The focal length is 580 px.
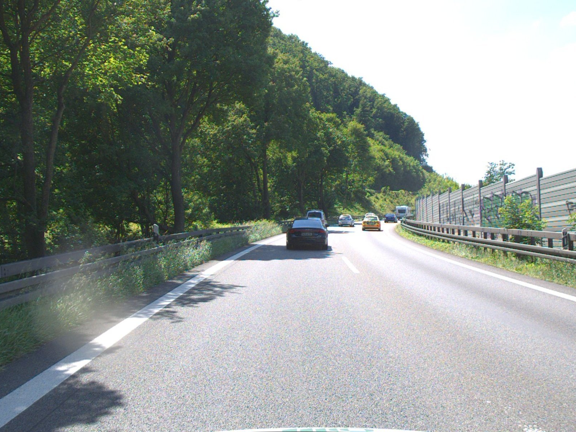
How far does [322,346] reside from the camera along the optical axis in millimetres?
6788

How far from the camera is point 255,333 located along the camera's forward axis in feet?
24.8

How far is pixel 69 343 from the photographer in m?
7.03

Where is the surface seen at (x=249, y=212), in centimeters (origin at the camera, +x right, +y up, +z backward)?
(-360, 29, -5395)

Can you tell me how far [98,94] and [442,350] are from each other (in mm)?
18687

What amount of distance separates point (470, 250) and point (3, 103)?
18.1 m

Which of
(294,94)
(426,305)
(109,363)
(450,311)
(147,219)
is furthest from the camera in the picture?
(294,94)

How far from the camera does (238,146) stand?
5410 centimetres

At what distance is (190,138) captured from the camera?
33658 mm

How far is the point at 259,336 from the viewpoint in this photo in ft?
24.4

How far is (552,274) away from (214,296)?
916cm

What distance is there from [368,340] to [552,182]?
624 inches

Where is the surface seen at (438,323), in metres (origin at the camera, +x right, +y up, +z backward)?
(2.21, -1.51, -8.51)

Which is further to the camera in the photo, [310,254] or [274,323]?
[310,254]

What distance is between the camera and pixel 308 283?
1317 centimetres

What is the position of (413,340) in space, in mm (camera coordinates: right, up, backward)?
(1566, -1477, -7256)

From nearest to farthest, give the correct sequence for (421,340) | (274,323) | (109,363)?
(109,363), (421,340), (274,323)

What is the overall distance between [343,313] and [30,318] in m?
4.72

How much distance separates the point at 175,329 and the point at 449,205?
3254cm

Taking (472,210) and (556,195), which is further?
(472,210)

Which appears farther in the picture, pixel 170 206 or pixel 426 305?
pixel 170 206

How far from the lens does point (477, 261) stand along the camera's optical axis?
69.4 ft

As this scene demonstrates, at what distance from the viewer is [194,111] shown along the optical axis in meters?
33.6
